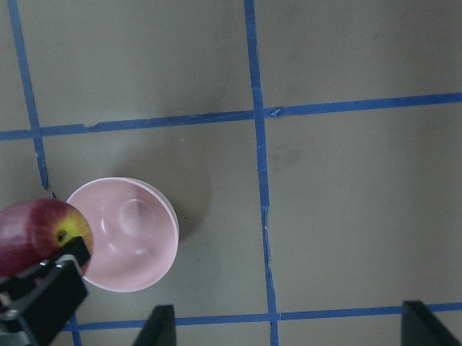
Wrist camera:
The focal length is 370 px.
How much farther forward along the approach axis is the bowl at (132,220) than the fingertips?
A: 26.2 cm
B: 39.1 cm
A

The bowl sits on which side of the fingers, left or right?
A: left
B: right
A

